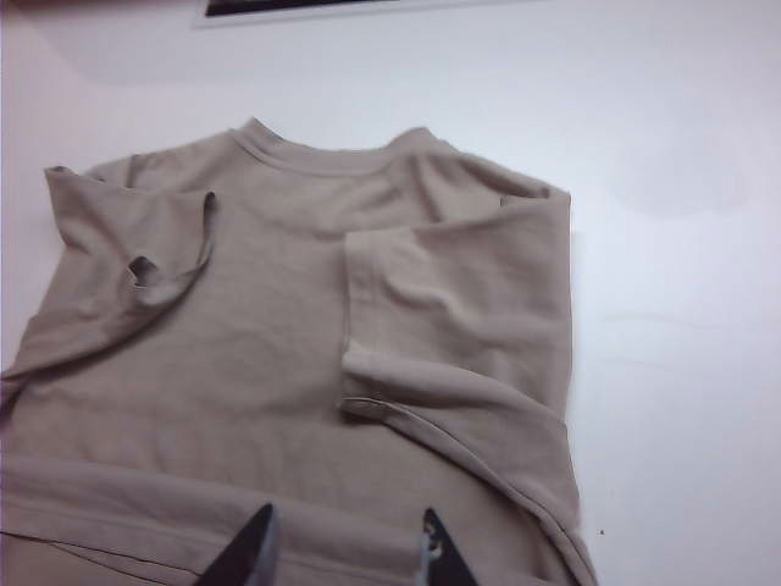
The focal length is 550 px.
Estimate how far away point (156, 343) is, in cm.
46.1
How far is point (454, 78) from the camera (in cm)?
46.9
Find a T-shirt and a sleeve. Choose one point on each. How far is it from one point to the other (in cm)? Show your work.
T-shirt: pixel (323, 335), depth ≈ 42.3 cm
Sleeve: pixel (457, 359), depth ≈ 38.7 cm
Gap in the image plane ≈ 9.9 cm
Depth gap = 42.3 − 38.7 = 3.6 cm
Distance = √(gap in the image plane² + depth gap²) = √(9.9² + 3.6²) = 10.5 cm
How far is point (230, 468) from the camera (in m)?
0.407
